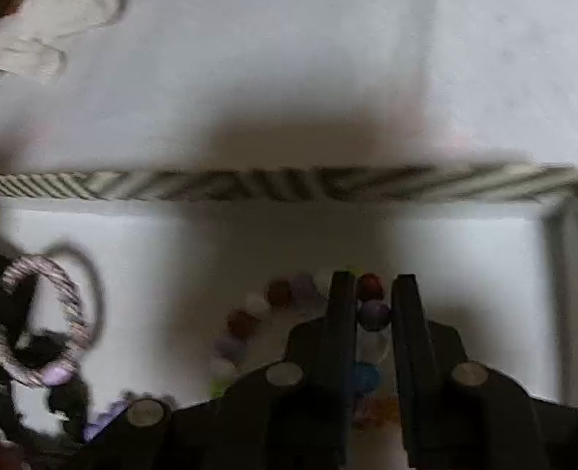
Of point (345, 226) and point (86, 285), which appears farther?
point (86, 285)

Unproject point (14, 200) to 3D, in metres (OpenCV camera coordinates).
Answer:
(-0.147, -0.013, 0.206)

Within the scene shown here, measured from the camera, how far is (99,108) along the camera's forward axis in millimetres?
233

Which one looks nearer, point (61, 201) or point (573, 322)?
point (573, 322)

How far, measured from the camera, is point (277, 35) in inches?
8.24

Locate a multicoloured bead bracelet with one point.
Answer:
(372, 312)

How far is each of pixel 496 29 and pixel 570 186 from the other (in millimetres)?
102

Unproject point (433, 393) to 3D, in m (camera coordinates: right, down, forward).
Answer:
(0.026, 0.030, 0.078)

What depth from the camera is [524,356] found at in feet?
0.412

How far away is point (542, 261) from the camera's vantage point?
132mm

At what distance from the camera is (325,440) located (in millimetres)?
73

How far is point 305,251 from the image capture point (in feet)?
0.529

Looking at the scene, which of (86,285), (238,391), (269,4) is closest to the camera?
(238,391)

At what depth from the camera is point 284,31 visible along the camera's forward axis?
20.9 cm

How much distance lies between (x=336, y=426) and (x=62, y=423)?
0.479 feet

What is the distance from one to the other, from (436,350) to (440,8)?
0.552 ft

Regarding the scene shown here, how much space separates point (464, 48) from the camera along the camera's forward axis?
0.571 ft

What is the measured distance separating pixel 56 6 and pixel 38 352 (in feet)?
0.851
